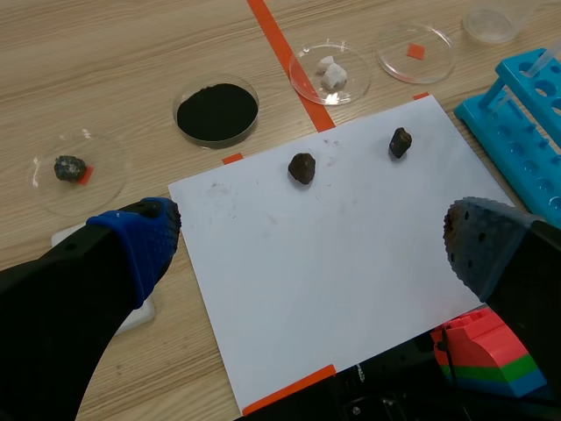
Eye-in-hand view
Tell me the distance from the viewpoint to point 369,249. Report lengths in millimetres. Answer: 307 mm
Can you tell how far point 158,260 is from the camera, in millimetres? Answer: 102 mm
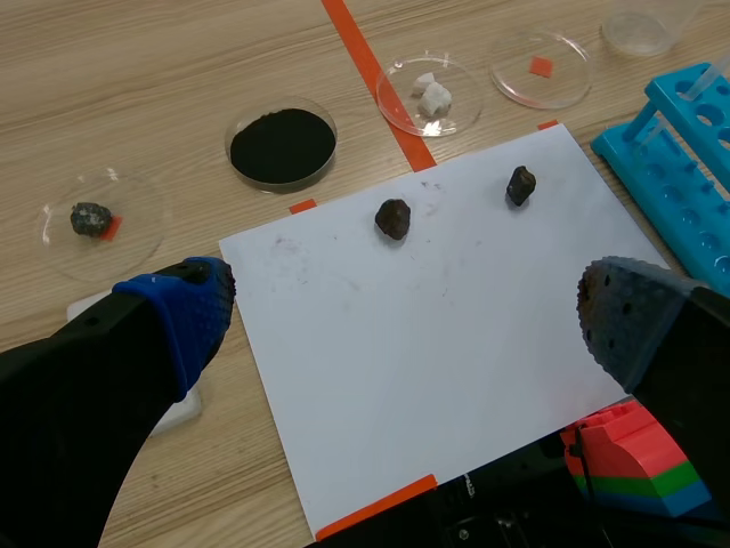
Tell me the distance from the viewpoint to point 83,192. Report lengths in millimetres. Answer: 344 mm
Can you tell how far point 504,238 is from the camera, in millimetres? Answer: 334 mm
